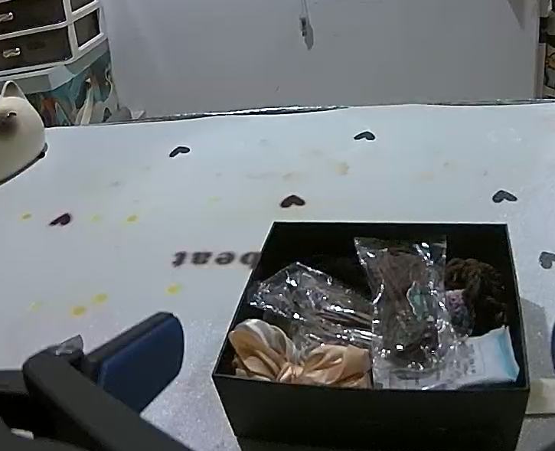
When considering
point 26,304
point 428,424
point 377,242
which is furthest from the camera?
point 26,304

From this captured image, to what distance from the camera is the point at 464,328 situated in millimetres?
379

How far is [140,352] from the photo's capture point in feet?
0.373

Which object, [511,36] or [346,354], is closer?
[346,354]

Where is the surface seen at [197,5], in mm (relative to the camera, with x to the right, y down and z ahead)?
(-221, -563, 1400)

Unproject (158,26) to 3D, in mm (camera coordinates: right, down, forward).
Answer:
(-335, -524, 1448)

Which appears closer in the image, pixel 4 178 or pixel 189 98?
pixel 4 178

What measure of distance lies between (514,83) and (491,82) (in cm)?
6.3

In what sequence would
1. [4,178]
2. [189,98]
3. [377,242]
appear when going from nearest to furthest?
[377,242], [4,178], [189,98]

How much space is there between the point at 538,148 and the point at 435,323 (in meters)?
0.402

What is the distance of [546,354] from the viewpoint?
402mm

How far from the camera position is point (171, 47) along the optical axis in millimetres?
1475

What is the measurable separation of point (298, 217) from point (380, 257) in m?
0.196

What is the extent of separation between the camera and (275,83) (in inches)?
58.18

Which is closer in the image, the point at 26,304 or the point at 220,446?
the point at 220,446

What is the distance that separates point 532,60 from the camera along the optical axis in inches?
51.94

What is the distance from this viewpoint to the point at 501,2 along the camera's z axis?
124.8cm

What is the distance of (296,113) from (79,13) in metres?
0.788

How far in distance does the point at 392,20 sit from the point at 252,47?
370 millimetres

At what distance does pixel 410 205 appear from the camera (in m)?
0.609

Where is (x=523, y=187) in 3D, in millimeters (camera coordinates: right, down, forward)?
(277, -40, 600)

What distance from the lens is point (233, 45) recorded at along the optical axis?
4.735 feet

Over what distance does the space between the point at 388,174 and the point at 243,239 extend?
19.4 cm
